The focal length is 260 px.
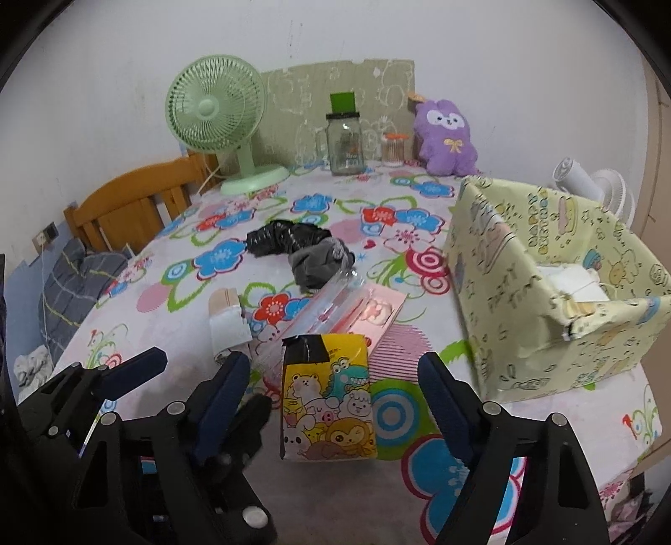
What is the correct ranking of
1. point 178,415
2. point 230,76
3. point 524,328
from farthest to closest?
point 230,76 > point 524,328 > point 178,415

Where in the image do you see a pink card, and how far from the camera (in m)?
(377, 310), 0.204 m

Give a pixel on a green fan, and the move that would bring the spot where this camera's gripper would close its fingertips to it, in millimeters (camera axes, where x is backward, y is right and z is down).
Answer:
(214, 112), offset (-230, -221, -359)

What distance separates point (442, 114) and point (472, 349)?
21.39 inches

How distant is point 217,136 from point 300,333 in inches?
17.45

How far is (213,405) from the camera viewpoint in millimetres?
77

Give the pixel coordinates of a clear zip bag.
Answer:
[335,302]

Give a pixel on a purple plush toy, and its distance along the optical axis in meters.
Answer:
[446,136], 0.447 meters

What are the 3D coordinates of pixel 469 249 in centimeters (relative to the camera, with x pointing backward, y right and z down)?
(-16.8, 10.0, -2.8)

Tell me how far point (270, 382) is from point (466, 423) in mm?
144

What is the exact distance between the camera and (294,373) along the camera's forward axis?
137 millimetres

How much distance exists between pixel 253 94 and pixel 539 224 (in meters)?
0.49

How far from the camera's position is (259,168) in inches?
23.32

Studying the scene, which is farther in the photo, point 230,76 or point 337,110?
point 337,110

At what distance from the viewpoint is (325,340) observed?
14.4 cm

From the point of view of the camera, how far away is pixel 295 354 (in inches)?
5.63

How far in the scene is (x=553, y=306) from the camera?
7.6cm

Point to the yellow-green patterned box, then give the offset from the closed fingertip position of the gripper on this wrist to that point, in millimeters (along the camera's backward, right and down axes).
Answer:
(524, 302), offset (33, 87, -30)

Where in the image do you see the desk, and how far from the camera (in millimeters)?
(419, 473), 115 millimeters

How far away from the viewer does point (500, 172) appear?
581mm

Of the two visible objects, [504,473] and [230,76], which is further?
[230,76]

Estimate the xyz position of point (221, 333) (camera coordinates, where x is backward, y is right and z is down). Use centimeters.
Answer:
(-19.5, -9.1, 3.8)

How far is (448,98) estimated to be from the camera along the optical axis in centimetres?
47.8
